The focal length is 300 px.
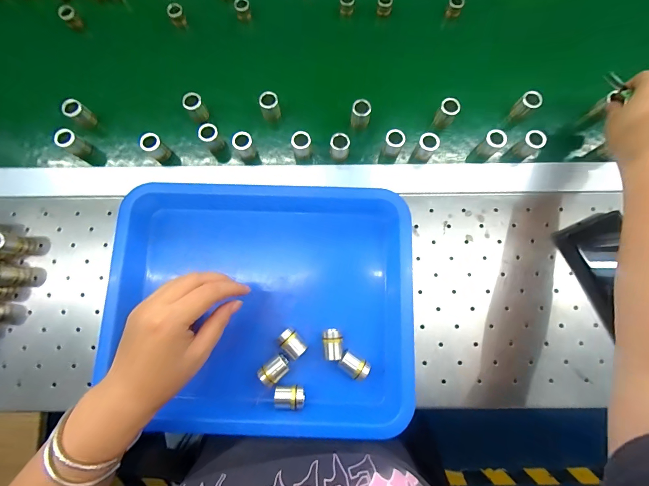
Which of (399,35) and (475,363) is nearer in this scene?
(475,363)

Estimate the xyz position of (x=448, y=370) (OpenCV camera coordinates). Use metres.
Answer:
(0.138, 0.142, 0.337)

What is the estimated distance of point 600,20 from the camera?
461mm

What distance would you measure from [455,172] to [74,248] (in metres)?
0.483

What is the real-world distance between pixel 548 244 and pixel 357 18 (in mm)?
399

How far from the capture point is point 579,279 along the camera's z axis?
1.164 feet

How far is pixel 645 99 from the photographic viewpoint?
0.985 feet

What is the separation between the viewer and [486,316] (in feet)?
1.138

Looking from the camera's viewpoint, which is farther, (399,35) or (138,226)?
(399,35)

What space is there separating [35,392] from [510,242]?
1.859 feet

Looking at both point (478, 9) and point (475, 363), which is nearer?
point (475, 363)

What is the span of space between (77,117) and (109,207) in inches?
4.48

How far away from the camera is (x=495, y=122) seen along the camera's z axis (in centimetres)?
40.0

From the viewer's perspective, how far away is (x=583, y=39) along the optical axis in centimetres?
47.9

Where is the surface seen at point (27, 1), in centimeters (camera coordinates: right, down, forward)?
(-43.0, -35.0, 44.0)

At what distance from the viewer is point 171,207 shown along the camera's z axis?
366mm

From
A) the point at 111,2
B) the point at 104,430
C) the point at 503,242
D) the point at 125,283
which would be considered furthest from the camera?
the point at 111,2

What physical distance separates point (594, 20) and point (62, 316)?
83.5 centimetres

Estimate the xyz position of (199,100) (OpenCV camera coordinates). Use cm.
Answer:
(-15.5, -17.7, 37.4)

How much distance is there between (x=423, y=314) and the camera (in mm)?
350

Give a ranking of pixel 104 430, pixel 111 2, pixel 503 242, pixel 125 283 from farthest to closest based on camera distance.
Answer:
pixel 111 2 → pixel 503 242 → pixel 125 283 → pixel 104 430

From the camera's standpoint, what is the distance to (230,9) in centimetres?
43.3
